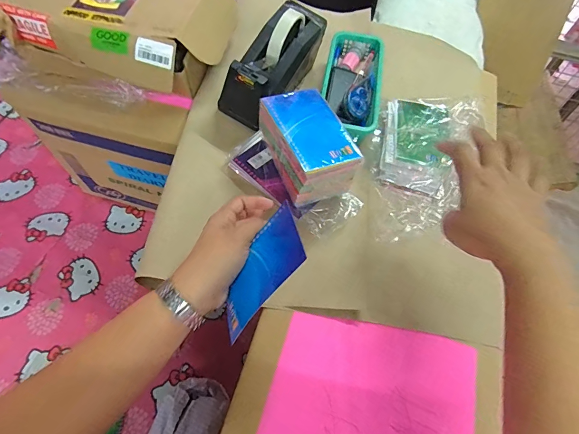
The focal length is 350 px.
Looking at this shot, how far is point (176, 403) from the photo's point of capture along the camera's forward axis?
55.3cm

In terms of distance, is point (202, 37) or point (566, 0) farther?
point (566, 0)

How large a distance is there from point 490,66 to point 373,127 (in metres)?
1.24

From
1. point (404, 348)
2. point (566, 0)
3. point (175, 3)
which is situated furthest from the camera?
point (566, 0)

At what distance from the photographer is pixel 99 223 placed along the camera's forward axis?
2.557 ft

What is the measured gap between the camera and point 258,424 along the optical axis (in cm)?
35.8

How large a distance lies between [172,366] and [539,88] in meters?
1.62

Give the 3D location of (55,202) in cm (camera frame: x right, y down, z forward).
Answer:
(-52.4, -3.2, 79.5)

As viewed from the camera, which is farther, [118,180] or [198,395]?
[118,180]

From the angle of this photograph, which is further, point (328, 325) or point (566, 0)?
point (566, 0)

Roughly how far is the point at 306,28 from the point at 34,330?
2.356ft

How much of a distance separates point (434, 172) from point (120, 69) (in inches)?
17.85

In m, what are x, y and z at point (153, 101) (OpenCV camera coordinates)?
(-0.214, -0.182, 0.557)

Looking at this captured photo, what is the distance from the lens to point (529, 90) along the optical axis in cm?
140.6

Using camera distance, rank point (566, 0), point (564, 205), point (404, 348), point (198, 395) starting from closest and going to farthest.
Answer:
point (404, 348)
point (198, 395)
point (566, 0)
point (564, 205)

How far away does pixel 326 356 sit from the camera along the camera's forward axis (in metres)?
0.39

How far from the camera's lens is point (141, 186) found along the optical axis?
69.3cm

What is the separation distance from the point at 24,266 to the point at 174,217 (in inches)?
19.24

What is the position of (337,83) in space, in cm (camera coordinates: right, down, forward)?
(7.9, -21.8, 58.0)

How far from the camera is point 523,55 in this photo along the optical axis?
1.33 m

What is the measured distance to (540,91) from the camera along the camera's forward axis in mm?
1393

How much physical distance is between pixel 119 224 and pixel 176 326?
1.766 ft

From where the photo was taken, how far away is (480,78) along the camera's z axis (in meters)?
0.65
